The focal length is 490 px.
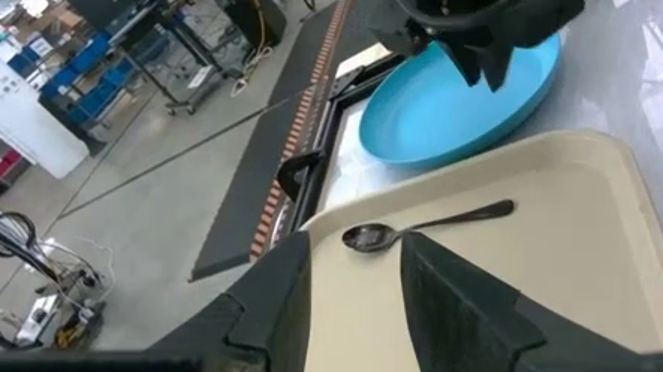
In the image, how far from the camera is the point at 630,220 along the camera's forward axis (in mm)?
360

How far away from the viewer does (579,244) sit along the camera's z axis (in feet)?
1.232

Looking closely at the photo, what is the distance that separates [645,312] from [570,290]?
0.047 m

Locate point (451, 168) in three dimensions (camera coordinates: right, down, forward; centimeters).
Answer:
(11.8, -1.8, 48.5)

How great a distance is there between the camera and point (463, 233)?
1.473ft

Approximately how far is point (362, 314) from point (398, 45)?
0.244 m

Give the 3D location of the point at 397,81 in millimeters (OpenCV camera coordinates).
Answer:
(93, -149, 688)

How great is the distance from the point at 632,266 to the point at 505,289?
0.323 metres

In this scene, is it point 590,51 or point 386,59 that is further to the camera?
point 386,59

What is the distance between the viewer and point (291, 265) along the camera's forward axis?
0.085 meters

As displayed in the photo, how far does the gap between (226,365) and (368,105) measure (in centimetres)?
64.6

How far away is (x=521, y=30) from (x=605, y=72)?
200 millimetres

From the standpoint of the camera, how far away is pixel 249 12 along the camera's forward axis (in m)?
4.318

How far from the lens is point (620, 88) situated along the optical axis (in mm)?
460

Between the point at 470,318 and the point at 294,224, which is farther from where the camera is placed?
the point at 294,224

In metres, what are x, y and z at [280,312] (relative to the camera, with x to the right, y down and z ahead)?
(-0.007, 0.018, 0.068)

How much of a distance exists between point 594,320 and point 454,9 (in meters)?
0.247

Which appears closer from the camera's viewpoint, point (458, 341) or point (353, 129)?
point (458, 341)

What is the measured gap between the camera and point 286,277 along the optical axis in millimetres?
81

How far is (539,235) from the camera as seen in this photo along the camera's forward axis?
15.80 inches

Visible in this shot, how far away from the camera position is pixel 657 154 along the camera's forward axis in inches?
15.46

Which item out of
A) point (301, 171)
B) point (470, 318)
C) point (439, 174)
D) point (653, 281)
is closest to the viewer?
point (470, 318)

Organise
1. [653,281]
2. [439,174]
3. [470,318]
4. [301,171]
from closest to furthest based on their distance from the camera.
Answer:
[470,318], [653,281], [439,174], [301,171]
